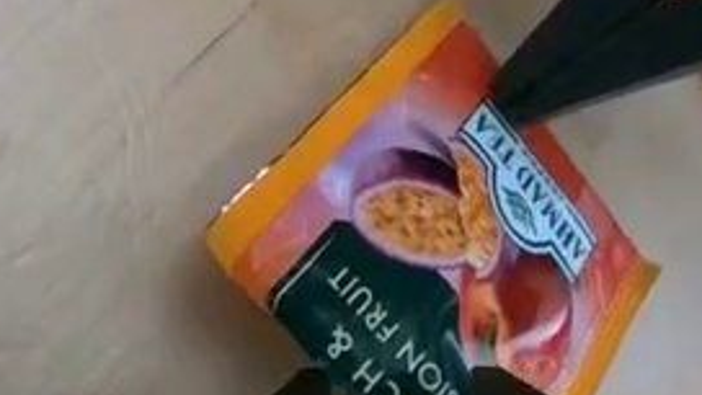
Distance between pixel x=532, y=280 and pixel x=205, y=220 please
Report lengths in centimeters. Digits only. 5.4
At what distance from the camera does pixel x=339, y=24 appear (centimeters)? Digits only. 13.0
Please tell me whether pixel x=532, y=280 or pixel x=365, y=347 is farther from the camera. pixel x=532, y=280
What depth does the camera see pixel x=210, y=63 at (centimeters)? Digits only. 11.4
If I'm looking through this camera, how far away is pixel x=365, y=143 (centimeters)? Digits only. 12.1
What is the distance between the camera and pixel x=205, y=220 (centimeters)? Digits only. 10.9
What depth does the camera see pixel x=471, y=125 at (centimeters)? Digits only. 13.4
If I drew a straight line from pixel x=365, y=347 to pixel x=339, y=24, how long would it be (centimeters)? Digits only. 5.0
